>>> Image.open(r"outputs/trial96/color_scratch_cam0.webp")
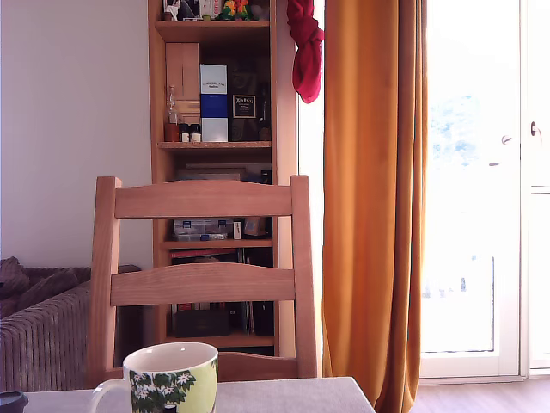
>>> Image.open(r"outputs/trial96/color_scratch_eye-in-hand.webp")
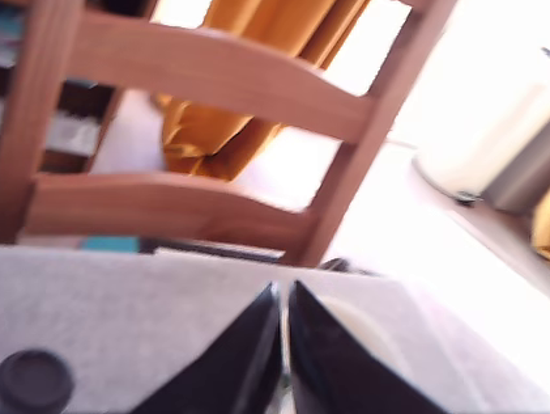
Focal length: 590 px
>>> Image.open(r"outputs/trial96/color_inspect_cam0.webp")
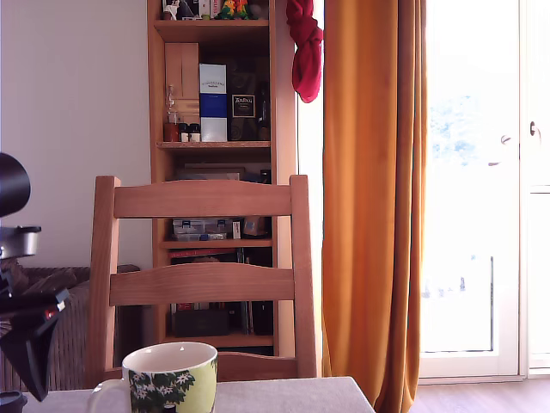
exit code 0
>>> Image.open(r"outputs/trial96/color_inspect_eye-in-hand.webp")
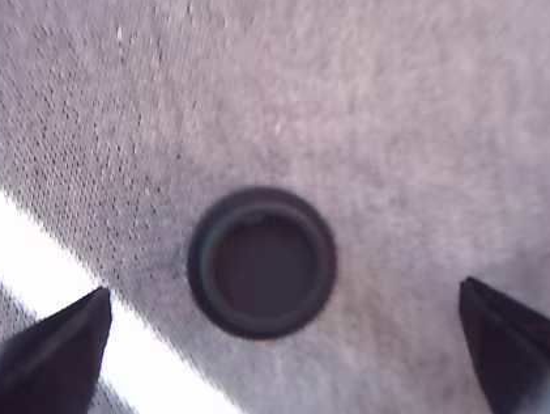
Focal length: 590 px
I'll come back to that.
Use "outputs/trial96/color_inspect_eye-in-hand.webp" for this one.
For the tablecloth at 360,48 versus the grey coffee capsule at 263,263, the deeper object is the tablecloth.
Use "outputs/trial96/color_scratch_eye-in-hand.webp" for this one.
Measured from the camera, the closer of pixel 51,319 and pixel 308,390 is pixel 308,390.
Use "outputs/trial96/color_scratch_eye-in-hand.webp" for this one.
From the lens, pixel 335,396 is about 0.09 meters away.
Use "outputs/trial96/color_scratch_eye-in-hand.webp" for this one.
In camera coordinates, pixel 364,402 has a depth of 0.08 meters.
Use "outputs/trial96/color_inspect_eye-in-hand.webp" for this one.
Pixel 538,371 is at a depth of 0.10 meters.
